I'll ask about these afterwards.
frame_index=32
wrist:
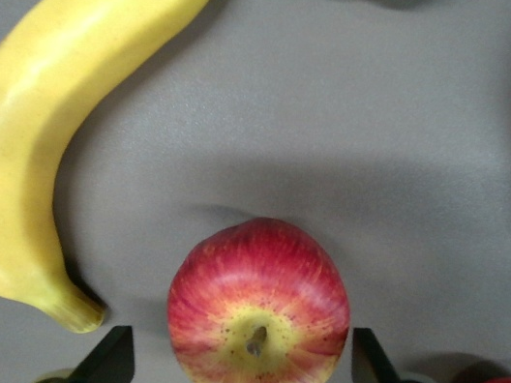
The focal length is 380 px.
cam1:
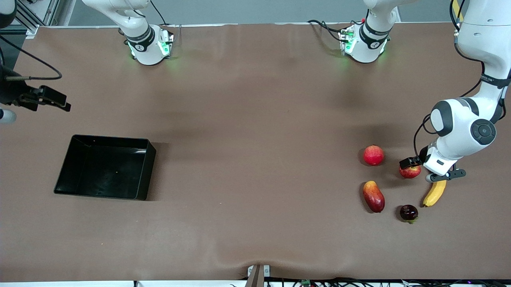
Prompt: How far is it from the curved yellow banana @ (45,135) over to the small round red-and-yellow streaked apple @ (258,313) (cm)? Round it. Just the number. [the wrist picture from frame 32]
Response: 11

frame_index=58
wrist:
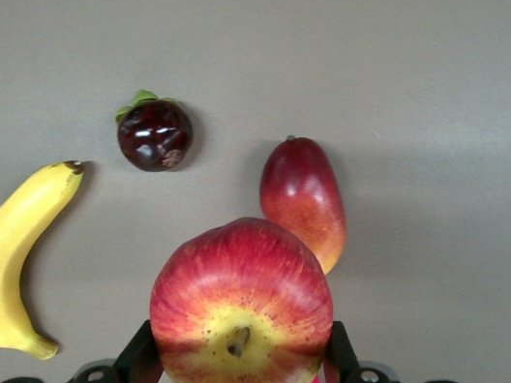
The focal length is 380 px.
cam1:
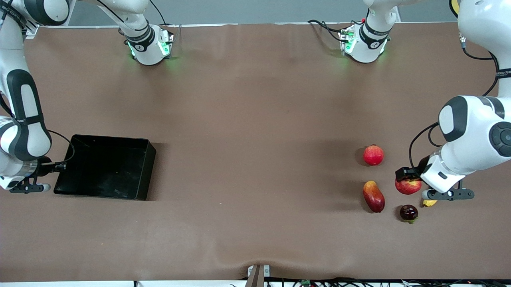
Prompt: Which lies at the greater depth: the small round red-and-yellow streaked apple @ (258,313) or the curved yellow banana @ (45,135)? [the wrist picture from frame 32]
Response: curved yellow banana

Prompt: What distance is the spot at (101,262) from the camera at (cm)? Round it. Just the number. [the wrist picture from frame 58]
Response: 36

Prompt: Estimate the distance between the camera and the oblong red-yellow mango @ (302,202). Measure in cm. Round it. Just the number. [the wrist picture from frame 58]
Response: 29

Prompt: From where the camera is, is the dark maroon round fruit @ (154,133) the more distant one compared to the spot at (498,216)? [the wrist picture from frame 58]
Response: no

